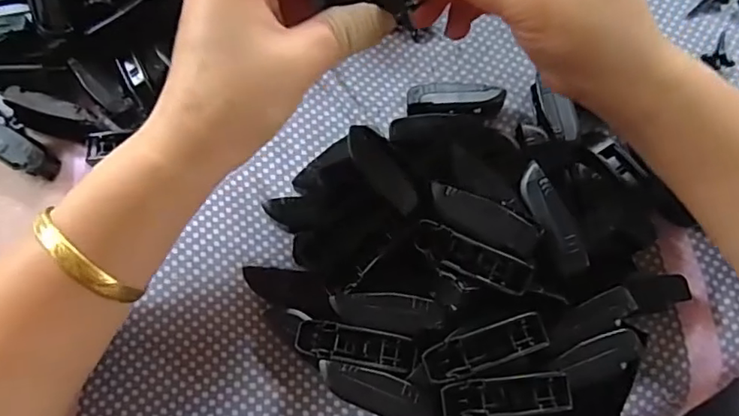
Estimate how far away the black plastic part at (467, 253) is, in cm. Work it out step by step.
Opposite edges: (417, 234), (530, 283)
Actual span ≈ 5.6 cm
Span in pixels = √((530 − 417)² + (283 − 234)²) = 123 px
Focal length ≈ 560 px
Depth = focal length × actual span / span in pixels = 560 × 5.6 / 123 = 25.5 cm
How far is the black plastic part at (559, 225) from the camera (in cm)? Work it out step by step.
Opposite edges: (528, 164), (580, 272)
Actual span ≈ 5.5 cm
Span in pixels = √((580 − 528)² + (272 − 164)²) = 120 px
Depth = focal length × actual span / span in pixels = 560 × 5.5 / 120 = 25.7 cm
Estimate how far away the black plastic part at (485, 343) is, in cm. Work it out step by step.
Opposite edges: (425, 368), (544, 328)
Actual span ≈ 5.5 cm
Span in pixels = √((544 − 425)² + (368 − 328)²) = 126 px
Depth = focal length × actual span / span in pixels = 560 × 5.5 / 126 = 24.4 cm
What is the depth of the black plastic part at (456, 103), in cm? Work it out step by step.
Opposite edges: (406, 98), (504, 101)
Actual span ≈ 5.6 cm
Span in pixels = √((504 − 406)² + (101 − 98)²) = 98 px
Depth = focal length × actual span / span in pixels = 560 × 5.6 / 98 = 32.0 cm
